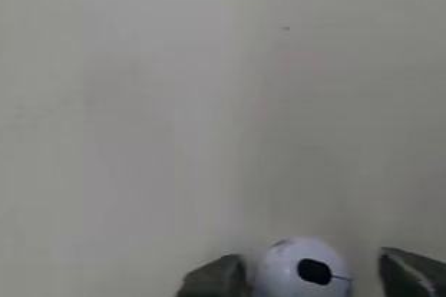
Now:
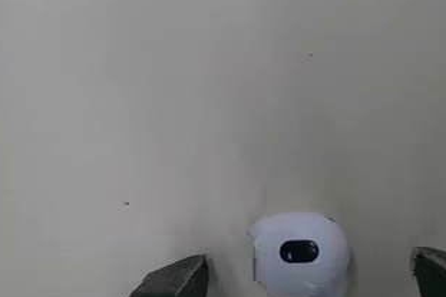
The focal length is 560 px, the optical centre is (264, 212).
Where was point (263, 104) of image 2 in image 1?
[303, 152]
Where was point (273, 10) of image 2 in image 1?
[330, 57]
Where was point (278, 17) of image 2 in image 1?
[335, 65]
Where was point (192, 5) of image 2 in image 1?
[247, 36]
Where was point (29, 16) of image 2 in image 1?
[69, 18]
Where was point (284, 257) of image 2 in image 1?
moved
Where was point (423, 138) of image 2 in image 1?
out of view
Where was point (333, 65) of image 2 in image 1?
[384, 124]
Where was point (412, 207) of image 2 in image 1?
hidden
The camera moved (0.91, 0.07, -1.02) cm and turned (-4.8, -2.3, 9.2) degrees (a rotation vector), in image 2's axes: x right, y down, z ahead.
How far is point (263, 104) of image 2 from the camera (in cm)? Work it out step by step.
In image 1: (303, 152)
Lens distortion: small
Without the rotation = (303, 152) rotated by (4.8, 2.3, -9.2) degrees = (312, 97)
Parallax in x = 312 - 263 = 49 px
Pixels from centre = 312 - 264 = 48 px
Depth = (focal length * move right - pixels from centre * move ahead) / parallax = (560 * 0.91 - 48 * (-1.02)) / 49 = (509.6 - (-48.96)) / 49 = 558.56 / 49 = 11.4 cm
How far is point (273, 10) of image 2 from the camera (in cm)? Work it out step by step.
In image 1: (330, 57)
Lens distortion: small
Without the rotation = (330, 57) rotated by (4.8, 2.3, -9.2) degrees = (325, -6)
Parallax in x = 325 - 273 = 52 px
Pixels from centre = 325 - 264 = 61 px
Depth = (focal length * move right - pixels from centre * move ahead) / parallax = (560 * 0.91 - 61 * (-1.02)) / 52 = (509.6 - (-62.22)) / 52 = 571.82 / 52 = 11.0 cm
